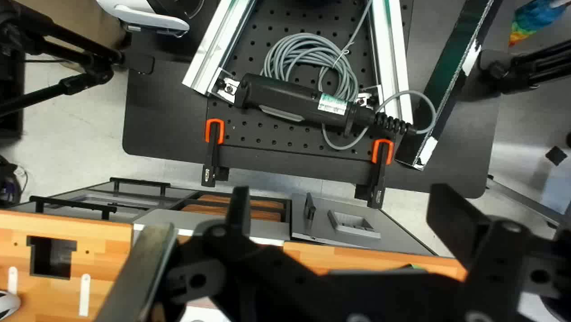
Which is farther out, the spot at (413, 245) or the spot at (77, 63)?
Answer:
The spot at (413, 245).
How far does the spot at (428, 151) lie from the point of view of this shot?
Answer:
Approximately 52.3 cm.
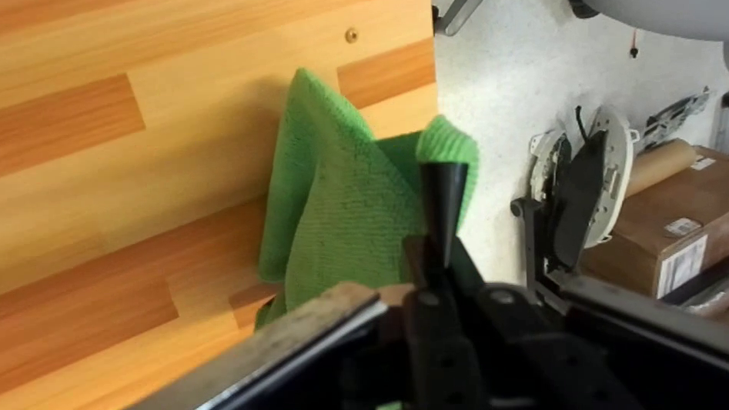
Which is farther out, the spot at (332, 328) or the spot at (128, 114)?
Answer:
The spot at (128, 114).
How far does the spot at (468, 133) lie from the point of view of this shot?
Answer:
Approximately 114.9 cm.
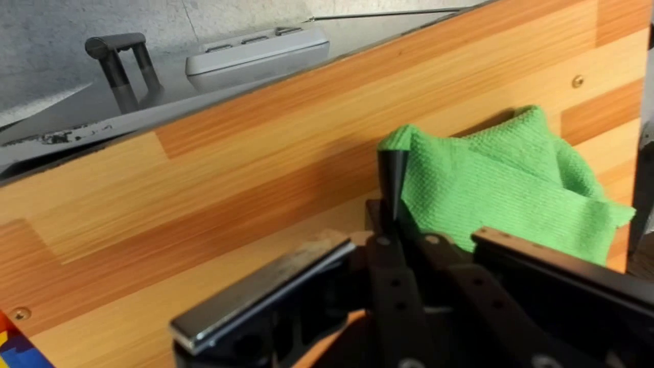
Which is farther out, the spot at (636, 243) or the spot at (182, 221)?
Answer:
The spot at (636, 243).
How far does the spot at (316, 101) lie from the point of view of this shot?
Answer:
Approximately 19.7 cm.
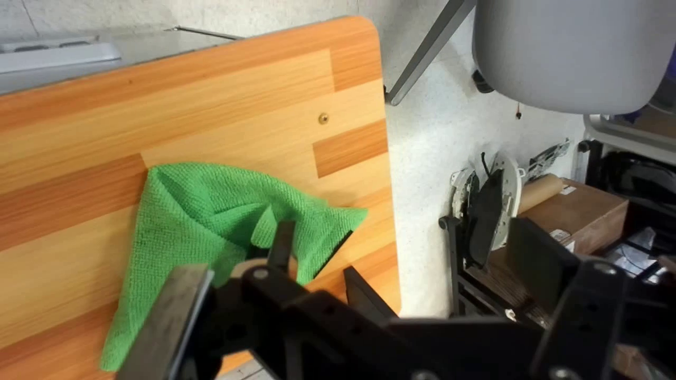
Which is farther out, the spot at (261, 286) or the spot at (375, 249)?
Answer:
The spot at (375, 249).
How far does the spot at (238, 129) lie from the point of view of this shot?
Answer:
Approximately 25.1 cm.
